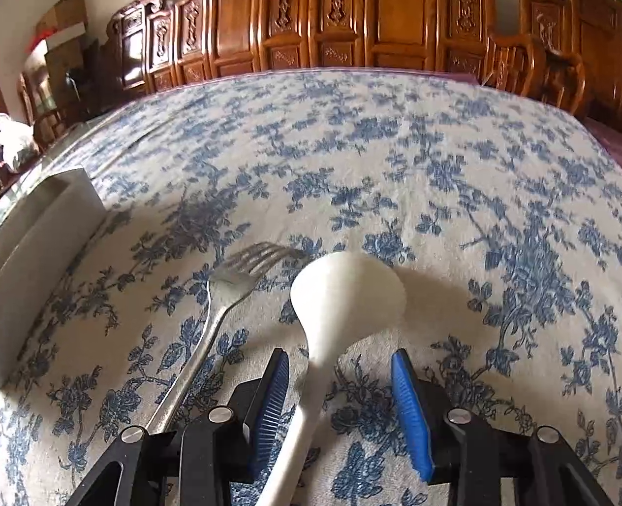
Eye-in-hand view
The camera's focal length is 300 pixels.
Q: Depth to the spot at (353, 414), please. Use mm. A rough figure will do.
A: Roughly 111 millimetres
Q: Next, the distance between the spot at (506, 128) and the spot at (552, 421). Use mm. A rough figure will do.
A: Roughly 339 millimetres
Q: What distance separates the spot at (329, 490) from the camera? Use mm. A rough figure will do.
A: Roughly 89 millimetres
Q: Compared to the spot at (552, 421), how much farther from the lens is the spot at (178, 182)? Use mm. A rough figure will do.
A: Roughly 175 millimetres
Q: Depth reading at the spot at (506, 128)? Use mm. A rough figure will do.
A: Roughly 295 millimetres
